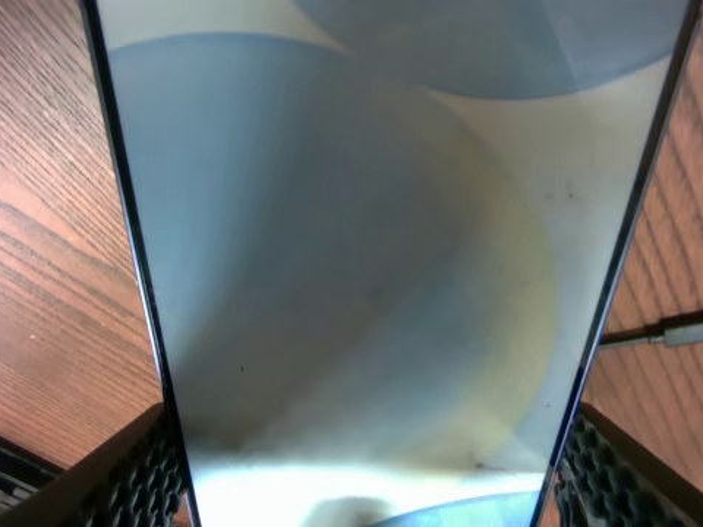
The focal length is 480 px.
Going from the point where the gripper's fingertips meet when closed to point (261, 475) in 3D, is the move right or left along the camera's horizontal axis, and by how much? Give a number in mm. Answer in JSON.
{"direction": "left", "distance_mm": 18}

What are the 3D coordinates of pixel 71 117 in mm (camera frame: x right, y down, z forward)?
(-97, -51, 164)

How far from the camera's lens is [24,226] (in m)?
0.199

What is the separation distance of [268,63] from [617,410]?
27.0 centimetres

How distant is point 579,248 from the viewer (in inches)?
2.86

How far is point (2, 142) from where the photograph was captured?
0.173 meters

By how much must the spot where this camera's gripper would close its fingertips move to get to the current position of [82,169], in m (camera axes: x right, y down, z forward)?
(-0.101, -0.069, 0.083)

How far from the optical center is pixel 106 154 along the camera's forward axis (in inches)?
6.81

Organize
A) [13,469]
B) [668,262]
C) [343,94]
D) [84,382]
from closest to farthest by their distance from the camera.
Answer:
[343,94] < [668,262] < [84,382] < [13,469]

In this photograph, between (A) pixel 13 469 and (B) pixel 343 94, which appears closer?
(B) pixel 343 94

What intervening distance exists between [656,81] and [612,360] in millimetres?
201

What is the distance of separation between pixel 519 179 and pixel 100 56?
0.059 meters

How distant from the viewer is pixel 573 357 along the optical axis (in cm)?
8.2

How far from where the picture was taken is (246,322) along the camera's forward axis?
0.078 metres

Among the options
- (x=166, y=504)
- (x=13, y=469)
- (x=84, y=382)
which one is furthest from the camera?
(x=13, y=469)

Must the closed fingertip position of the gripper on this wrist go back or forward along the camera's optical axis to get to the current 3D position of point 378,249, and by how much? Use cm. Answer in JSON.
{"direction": "back", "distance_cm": 2.3}

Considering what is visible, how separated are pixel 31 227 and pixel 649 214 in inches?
9.67

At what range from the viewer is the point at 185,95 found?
0.205 feet

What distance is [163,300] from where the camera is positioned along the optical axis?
0.250ft

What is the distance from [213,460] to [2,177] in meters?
0.159

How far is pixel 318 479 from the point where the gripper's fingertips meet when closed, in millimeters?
12

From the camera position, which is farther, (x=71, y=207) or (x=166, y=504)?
(x=71, y=207)

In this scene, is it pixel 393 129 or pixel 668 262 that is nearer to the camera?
pixel 393 129

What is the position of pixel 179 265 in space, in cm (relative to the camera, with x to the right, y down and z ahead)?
(-2.6, 0.0, 7.3)

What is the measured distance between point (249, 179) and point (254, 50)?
0.017 metres

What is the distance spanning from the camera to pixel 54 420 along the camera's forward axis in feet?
1.019

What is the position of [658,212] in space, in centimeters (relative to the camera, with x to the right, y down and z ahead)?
(11.2, -1.8, 17.2)
